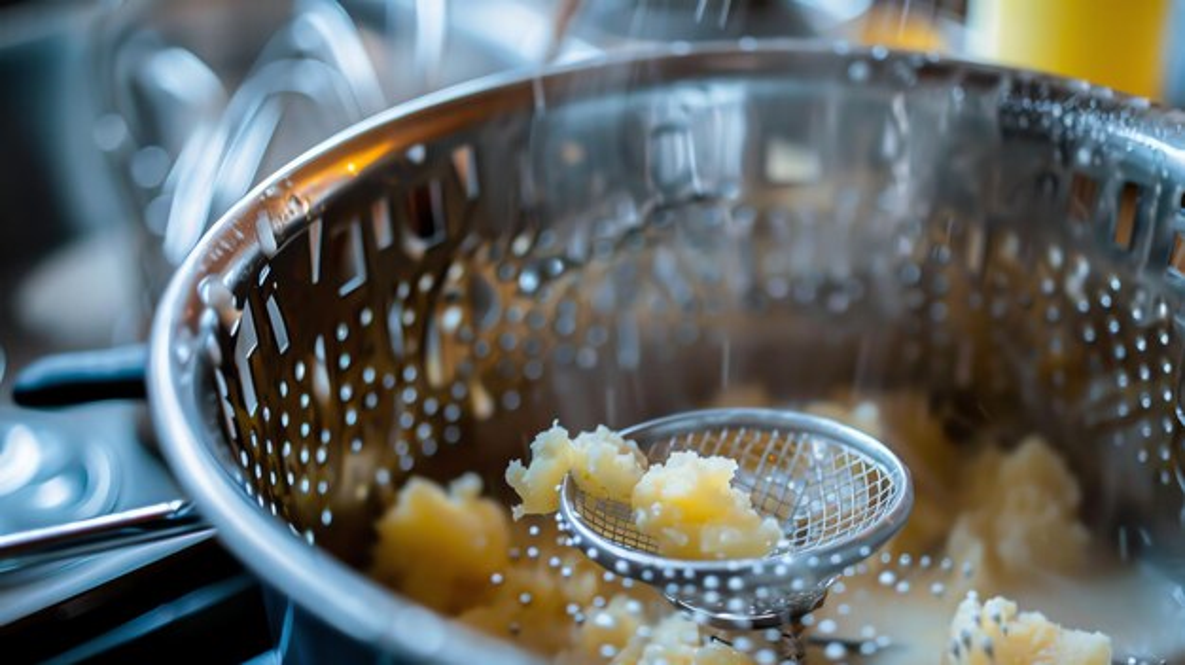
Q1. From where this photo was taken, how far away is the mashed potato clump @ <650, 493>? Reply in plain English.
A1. The depth is 0.357 m.

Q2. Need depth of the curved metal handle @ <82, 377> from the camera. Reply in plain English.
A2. The camera is 0.368 m from the curved metal handle @ <82, 377>.

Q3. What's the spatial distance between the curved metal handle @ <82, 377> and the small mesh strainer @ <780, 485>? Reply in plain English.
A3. Approximately 0.151 m.

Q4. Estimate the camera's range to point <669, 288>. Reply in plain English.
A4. 0.450 m or so.

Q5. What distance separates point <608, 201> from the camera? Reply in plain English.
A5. Looks like 0.436 m.

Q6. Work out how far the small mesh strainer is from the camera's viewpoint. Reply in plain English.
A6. That's 0.399 m.

